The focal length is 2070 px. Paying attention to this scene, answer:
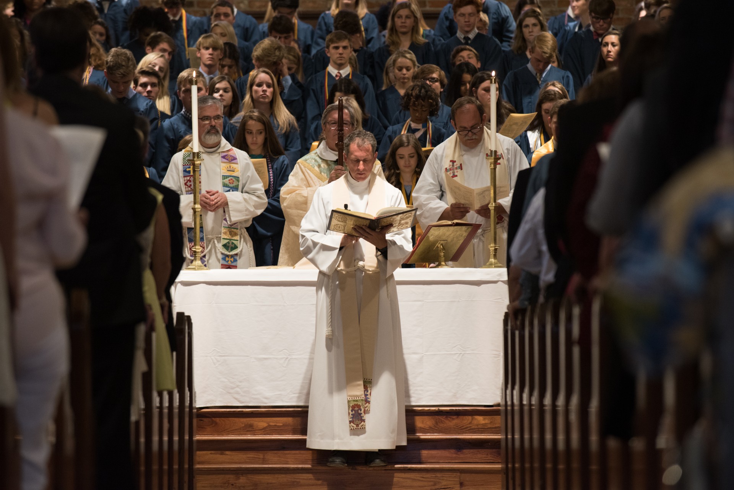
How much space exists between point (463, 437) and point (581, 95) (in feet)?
17.5

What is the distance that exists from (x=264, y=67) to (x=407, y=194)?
15.6 ft

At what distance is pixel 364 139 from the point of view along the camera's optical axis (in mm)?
12594

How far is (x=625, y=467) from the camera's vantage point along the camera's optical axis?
6184 millimetres

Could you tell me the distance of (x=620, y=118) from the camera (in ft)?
19.6

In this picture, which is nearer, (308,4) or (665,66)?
(665,66)

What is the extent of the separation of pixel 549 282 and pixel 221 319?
4.62 m

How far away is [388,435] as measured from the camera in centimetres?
1218

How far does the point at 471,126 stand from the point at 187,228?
89.7 inches

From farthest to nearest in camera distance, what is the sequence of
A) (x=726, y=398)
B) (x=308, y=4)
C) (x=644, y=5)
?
1. (x=308, y=4)
2. (x=644, y=5)
3. (x=726, y=398)

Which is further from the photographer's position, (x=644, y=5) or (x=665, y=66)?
(x=644, y=5)

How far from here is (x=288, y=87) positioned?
2080cm

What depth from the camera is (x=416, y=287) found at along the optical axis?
510 inches

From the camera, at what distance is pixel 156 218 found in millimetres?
7977

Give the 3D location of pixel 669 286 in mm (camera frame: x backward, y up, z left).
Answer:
(-3469, -70, -509)

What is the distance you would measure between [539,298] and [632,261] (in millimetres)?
5414

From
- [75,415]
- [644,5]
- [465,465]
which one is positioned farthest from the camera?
[644,5]

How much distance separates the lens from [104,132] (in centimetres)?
620

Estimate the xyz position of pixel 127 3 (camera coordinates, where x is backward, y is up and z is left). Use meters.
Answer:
(-25.03, 2.92, 2.91)

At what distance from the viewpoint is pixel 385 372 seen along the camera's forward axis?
40.5ft

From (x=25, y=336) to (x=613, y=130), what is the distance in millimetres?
2003

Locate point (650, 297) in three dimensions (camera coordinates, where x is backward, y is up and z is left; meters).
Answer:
(-3.48, -0.09, -0.48)

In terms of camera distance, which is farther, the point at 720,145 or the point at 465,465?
the point at 465,465
